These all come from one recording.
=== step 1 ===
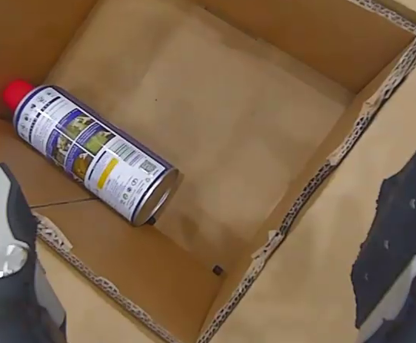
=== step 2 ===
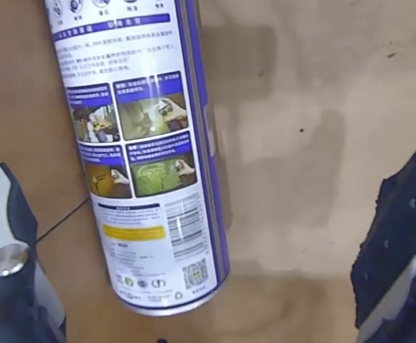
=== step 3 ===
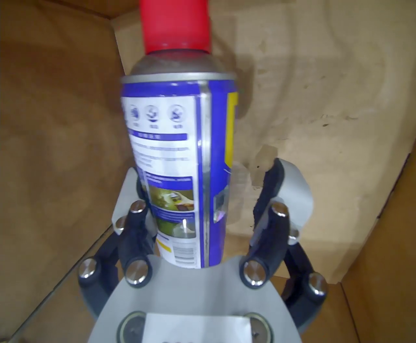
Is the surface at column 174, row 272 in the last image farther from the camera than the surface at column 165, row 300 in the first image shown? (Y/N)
N.
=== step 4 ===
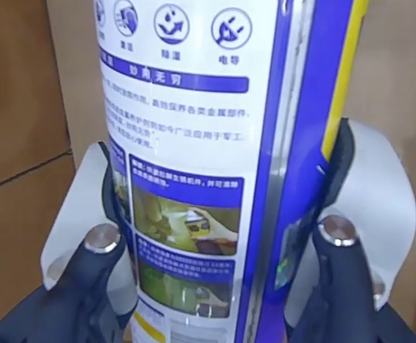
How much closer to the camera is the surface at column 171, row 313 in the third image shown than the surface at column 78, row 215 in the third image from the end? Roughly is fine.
0.13m.
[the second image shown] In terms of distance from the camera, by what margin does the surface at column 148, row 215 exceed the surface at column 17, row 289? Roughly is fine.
0.08m.
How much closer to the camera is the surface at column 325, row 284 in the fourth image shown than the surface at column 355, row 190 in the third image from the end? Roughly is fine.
0.12m.
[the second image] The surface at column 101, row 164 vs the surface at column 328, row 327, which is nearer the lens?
The surface at column 101, row 164.
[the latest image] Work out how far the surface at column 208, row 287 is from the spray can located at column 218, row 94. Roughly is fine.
0.05m.
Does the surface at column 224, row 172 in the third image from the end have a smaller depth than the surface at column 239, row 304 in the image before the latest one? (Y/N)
N.
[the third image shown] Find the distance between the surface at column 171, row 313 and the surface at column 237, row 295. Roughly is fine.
0.02m.
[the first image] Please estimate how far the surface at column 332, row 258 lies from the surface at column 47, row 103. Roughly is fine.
0.28m.
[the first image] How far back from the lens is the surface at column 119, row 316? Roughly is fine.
0.22m.
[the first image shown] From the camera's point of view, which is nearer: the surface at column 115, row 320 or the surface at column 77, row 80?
The surface at column 115, row 320.
